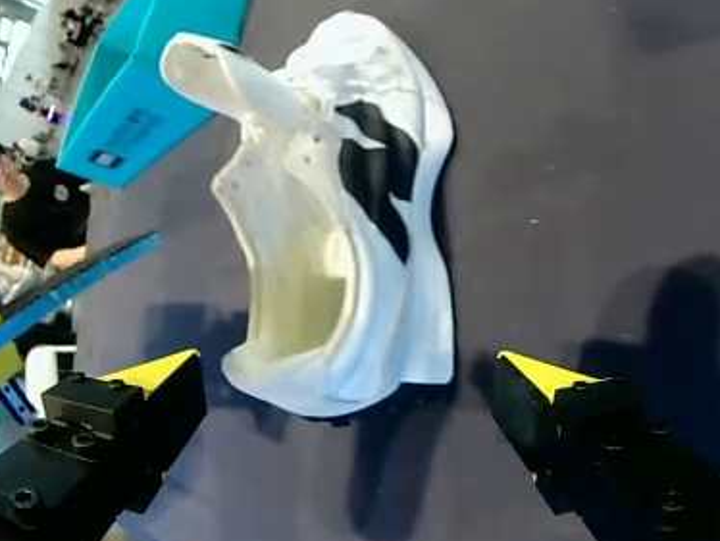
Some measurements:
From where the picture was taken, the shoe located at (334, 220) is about 184mm away.
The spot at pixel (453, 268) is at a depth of 245mm.
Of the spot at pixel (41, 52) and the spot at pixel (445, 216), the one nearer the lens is the spot at pixel (445, 216).
